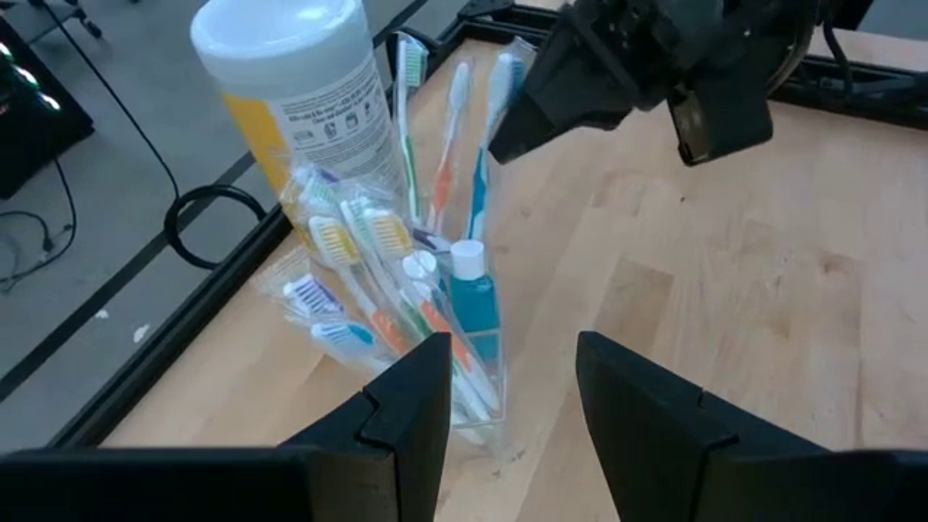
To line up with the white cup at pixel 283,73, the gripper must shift left.
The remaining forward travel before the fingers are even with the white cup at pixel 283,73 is 192 millimetres.
